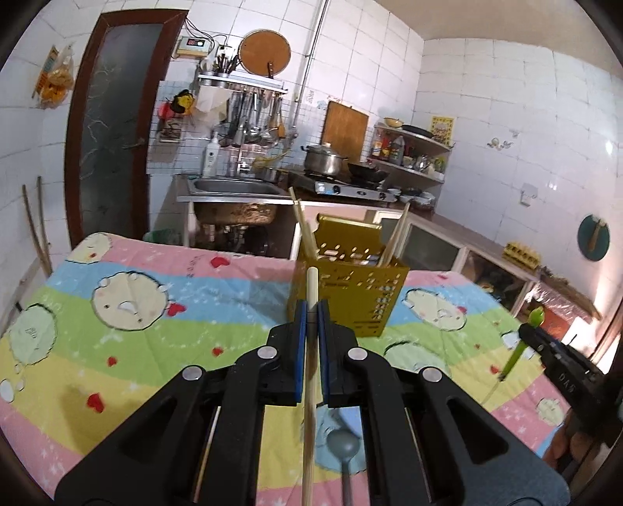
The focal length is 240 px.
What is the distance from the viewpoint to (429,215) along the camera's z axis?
178.7 cm

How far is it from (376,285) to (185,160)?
4.700ft

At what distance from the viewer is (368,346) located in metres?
0.342

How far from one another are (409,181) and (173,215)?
209.8 cm

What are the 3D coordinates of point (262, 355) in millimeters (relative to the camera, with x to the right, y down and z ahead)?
(-17, 36, 74)

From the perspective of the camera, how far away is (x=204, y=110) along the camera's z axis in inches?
42.29

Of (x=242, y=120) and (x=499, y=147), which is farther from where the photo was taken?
(x=499, y=147)

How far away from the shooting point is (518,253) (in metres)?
1.189

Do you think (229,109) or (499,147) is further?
(499,147)

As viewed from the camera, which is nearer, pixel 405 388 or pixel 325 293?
pixel 405 388

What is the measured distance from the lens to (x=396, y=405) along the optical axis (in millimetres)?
51

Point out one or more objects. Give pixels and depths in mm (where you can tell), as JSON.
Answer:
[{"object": "grey spoon", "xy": [343, 448], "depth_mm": 182}, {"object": "metal sink", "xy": [234, 191]}]

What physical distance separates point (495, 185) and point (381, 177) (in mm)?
1034

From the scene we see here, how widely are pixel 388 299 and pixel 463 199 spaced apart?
6.480 feet

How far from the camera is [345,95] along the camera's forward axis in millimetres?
1654

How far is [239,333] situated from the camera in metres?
0.308

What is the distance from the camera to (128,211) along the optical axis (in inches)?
47.75

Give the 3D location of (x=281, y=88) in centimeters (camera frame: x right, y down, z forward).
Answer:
(-20.0, -107.1, 135.1)
